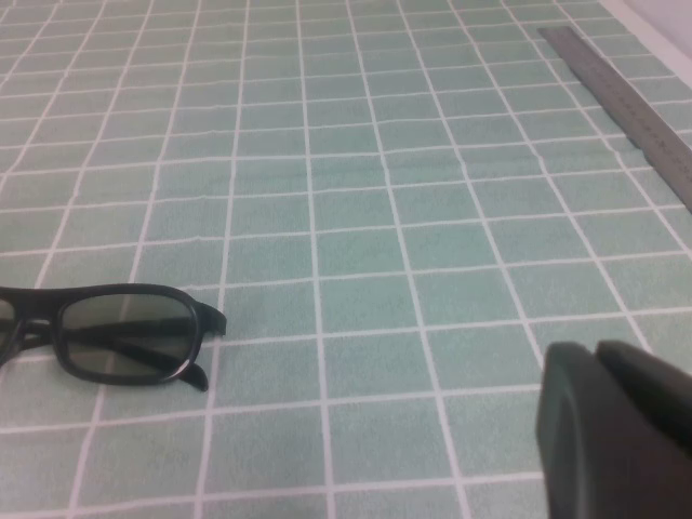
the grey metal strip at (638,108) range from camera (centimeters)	47.8
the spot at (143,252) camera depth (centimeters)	37.5
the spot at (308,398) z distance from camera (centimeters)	29.1
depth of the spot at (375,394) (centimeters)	29.2
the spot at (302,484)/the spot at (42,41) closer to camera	spot at (302,484)
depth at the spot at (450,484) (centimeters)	25.9
